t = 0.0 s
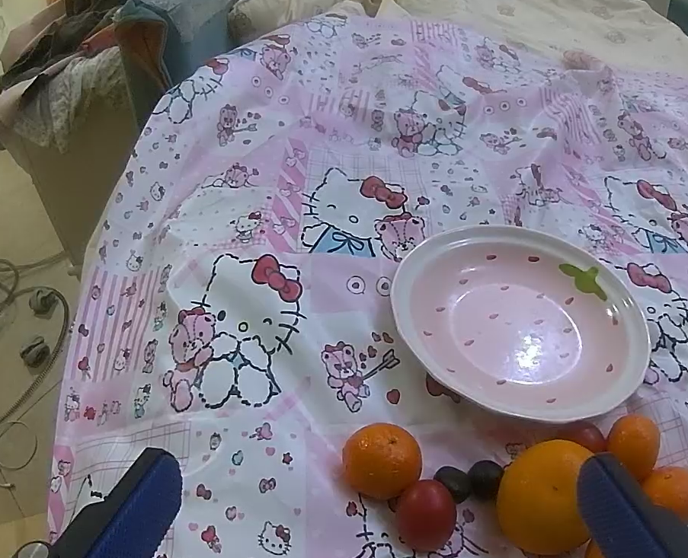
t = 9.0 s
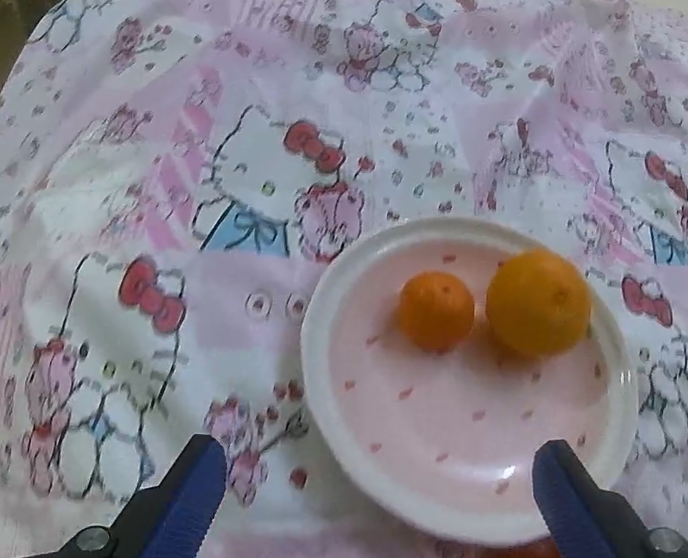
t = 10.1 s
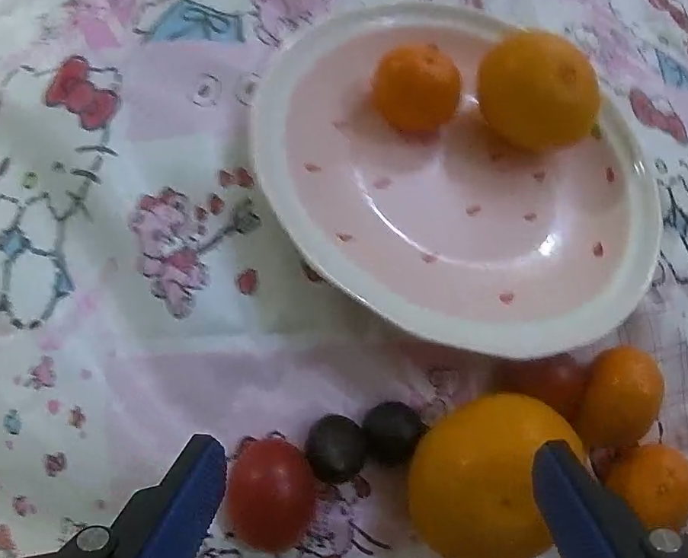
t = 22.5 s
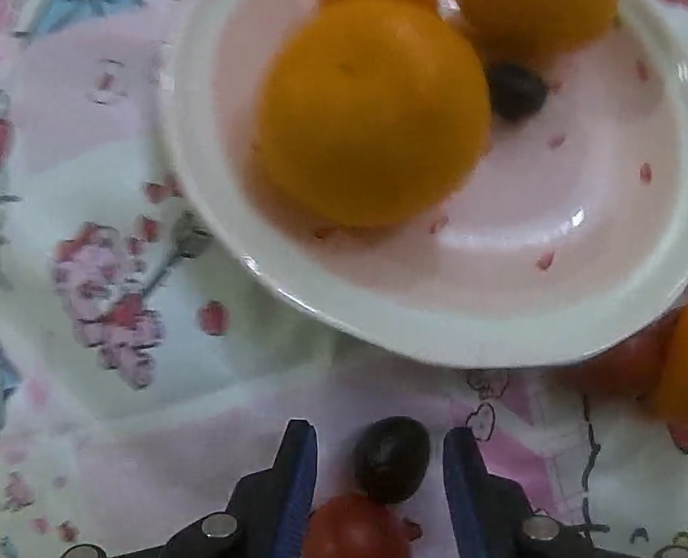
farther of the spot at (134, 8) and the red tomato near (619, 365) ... the spot at (134, 8)
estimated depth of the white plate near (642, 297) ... 12 centimeters
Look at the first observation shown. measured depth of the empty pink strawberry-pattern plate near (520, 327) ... 34 centimeters
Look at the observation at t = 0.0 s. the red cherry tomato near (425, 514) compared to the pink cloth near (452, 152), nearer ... the red cherry tomato
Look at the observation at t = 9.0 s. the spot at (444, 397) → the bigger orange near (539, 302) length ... 7 centimeters
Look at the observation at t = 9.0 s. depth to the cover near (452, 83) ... 39 centimeters
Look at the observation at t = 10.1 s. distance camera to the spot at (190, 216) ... 18 centimeters
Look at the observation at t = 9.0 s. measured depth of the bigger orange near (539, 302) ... 24 centimeters
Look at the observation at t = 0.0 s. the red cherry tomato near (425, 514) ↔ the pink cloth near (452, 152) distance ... 41 centimeters
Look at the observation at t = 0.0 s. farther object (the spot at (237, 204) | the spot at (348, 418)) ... the spot at (237, 204)
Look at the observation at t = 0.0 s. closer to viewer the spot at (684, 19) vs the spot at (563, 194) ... the spot at (563, 194)
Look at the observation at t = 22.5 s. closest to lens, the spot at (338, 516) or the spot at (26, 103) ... the spot at (338, 516)
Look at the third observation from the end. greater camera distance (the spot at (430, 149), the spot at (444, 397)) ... the spot at (430, 149)
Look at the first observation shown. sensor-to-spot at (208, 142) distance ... 49 centimeters
